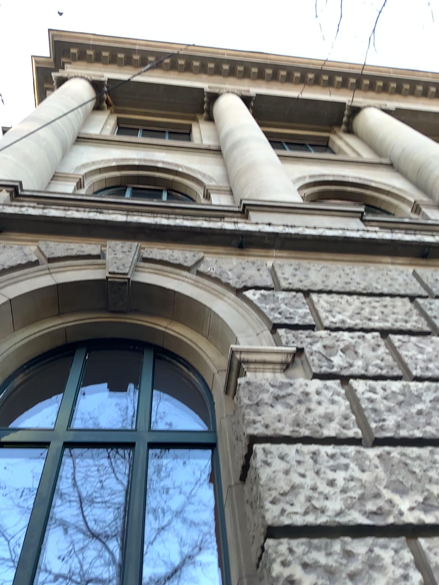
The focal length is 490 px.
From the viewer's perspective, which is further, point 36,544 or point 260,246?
point 260,246

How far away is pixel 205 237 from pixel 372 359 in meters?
1.94

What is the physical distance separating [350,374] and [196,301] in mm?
1306

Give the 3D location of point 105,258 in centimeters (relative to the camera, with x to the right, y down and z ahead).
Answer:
(-96, -24, 411)

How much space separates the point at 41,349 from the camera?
374cm

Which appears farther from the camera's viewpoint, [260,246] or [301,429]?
[260,246]

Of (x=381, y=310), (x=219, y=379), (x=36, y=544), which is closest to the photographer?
(x=36, y=544)

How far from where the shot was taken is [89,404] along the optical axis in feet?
15.1

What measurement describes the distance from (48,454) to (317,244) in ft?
9.72

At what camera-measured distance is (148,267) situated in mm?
4133

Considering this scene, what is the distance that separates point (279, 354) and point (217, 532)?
113 cm

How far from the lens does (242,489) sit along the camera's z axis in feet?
7.99

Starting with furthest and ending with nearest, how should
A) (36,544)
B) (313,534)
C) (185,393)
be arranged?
(185,393), (36,544), (313,534)

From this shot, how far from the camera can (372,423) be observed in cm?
277

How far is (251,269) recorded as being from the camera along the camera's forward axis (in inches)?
166

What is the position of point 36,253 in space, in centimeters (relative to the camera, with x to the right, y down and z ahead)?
(-147, -27, 394)

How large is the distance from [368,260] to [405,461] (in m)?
2.33

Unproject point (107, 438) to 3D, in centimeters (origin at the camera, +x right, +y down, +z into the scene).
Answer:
(-73, 100, 320)

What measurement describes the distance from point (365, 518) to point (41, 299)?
2716mm

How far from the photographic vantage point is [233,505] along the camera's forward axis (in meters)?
2.55

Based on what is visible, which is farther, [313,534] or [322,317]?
[322,317]

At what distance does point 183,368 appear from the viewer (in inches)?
158

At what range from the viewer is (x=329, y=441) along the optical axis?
2.61 metres
